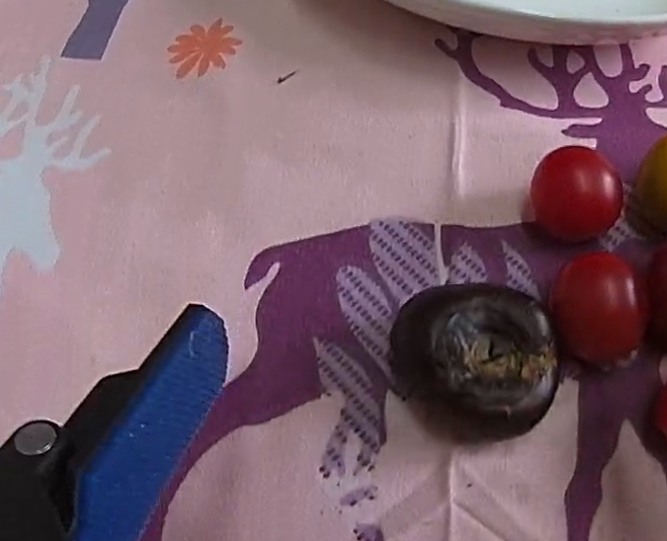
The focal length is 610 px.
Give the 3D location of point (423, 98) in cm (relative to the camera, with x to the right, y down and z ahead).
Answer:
(3.3, -6.4, 21.6)

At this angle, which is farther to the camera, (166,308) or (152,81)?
(152,81)

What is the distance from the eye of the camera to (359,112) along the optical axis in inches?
8.50

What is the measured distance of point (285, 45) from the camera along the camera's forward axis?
23.6cm

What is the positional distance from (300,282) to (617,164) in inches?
4.58

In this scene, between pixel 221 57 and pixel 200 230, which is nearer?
pixel 200 230

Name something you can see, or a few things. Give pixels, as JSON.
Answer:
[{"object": "dark water chestnut", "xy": [477, 361]}]

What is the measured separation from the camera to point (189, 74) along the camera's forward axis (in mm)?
234

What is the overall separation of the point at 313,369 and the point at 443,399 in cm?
4.2

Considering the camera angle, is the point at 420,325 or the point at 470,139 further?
the point at 470,139

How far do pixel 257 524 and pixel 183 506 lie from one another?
21mm

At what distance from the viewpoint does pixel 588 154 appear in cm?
17.2

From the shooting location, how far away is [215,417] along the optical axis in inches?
6.74

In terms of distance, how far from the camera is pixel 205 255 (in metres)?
0.197

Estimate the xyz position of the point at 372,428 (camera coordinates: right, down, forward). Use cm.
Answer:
(0.9, 4.4, 16.7)

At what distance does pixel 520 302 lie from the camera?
0.158m

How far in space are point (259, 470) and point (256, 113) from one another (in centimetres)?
12.8

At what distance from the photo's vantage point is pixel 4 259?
0.200 metres
